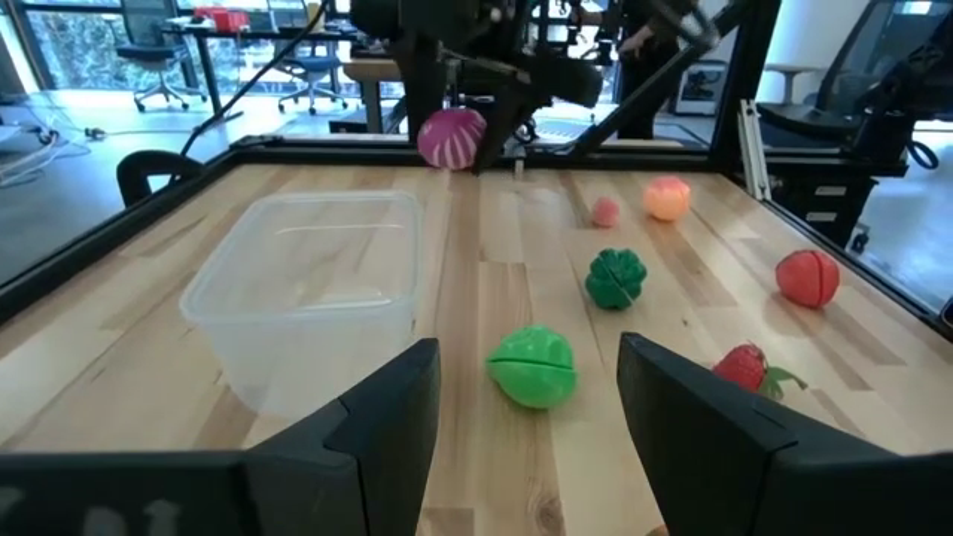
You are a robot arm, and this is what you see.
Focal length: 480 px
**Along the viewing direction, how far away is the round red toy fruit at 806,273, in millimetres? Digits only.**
401

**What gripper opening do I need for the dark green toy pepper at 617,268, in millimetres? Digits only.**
42

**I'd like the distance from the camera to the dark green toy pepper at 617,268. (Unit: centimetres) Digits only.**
38.4

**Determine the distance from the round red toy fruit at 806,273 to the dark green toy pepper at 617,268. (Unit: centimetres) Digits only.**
16.6

